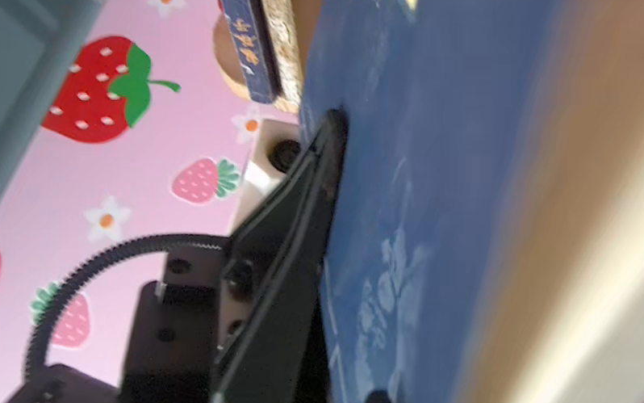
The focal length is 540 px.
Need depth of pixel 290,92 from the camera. 0.279 meters
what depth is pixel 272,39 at 0.247 meters
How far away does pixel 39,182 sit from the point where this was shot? 0.895 meters
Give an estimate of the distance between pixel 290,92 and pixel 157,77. 0.690 meters
